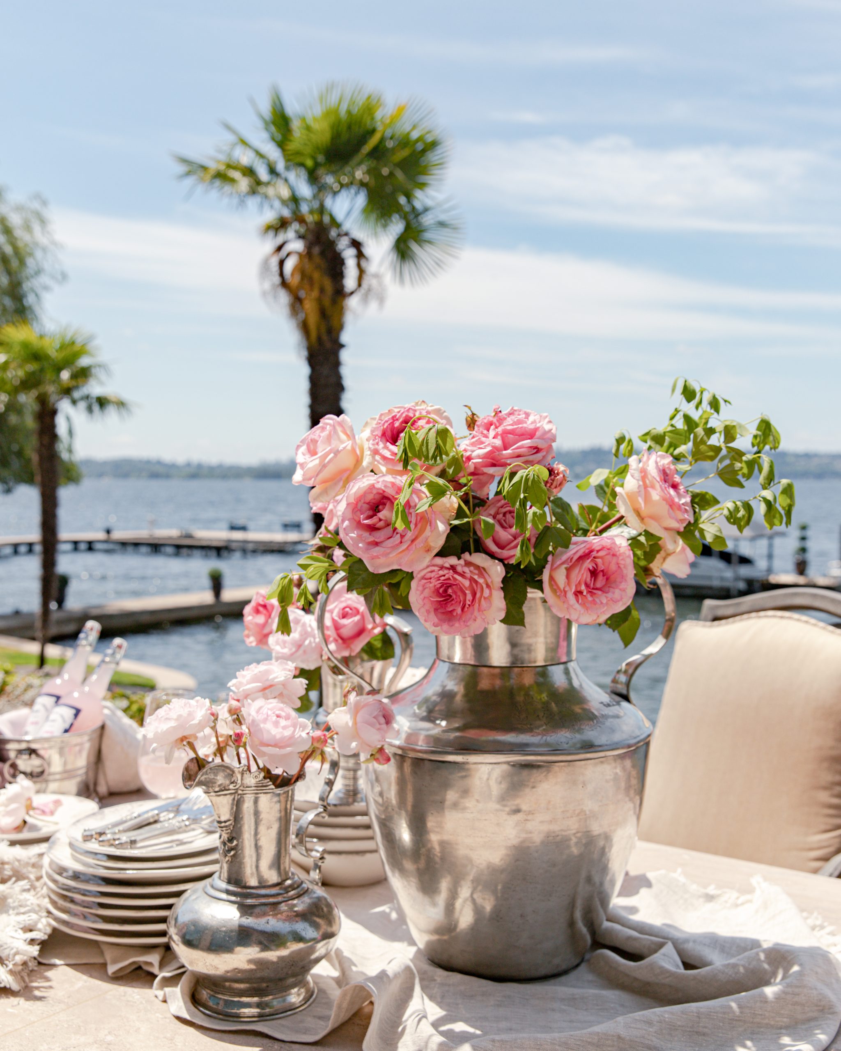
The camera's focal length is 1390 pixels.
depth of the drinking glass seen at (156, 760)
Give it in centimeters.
183.0 centimeters

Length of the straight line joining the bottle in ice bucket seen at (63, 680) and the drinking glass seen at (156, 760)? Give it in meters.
0.231 meters

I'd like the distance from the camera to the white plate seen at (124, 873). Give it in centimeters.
156.6 centimeters

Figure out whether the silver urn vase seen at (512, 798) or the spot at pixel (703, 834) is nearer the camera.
the silver urn vase seen at (512, 798)

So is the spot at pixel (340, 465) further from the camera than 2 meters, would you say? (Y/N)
N

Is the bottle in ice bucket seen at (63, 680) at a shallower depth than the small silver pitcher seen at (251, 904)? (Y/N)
N

